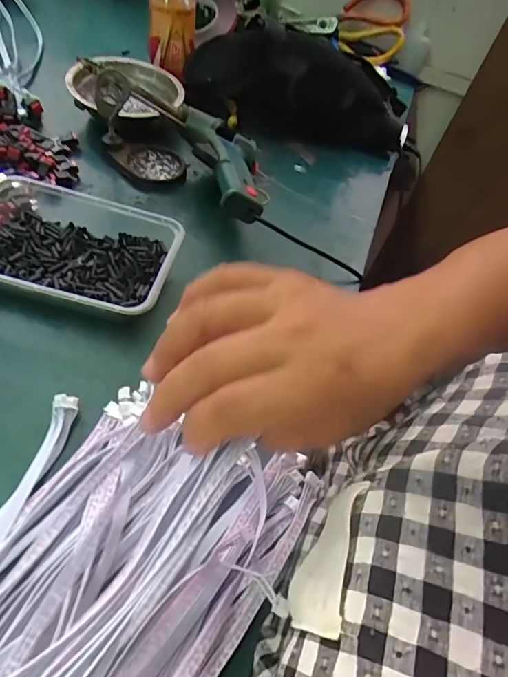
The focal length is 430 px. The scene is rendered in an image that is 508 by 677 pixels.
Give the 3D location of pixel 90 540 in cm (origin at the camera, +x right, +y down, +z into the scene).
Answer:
(-9.1, 11.2, 24.0)

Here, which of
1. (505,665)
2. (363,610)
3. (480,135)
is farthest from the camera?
(480,135)

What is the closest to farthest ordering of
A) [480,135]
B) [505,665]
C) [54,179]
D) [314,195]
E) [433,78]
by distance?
[505,665]
[54,179]
[314,195]
[433,78]
[480,135]

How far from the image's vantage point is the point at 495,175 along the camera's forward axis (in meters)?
0.820

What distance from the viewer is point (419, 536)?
0.152 metres

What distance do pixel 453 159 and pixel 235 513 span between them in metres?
0.723

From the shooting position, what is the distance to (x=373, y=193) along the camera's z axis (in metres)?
0.508

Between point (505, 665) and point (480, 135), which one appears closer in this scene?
point (505, 665)

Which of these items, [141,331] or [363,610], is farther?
[141,331]

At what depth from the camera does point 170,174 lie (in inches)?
18.32

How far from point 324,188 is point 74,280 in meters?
0.301

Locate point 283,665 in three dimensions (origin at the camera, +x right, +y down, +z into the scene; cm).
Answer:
(1.1, 11.9, 15.7)

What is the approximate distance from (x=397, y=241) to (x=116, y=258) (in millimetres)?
714

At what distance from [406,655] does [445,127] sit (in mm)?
721

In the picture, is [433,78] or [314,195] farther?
[433,78]

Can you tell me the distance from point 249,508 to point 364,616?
140 millimetres

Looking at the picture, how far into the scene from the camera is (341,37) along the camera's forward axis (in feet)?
2.084

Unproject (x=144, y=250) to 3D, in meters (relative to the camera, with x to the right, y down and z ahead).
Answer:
(-0.095, -0.076, 0.376)

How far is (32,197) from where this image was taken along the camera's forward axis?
0.396 m

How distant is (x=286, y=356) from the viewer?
173 millimetres

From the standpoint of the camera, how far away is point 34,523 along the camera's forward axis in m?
0.254

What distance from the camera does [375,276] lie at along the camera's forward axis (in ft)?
3.254

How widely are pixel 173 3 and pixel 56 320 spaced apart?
1.396 ft
